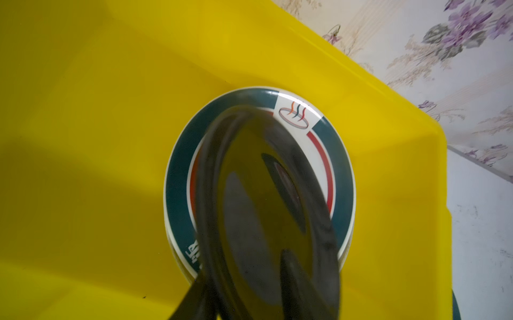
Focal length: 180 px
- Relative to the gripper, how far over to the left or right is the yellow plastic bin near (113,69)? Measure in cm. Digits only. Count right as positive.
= -13.4
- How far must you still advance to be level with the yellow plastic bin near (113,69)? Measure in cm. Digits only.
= 13.3
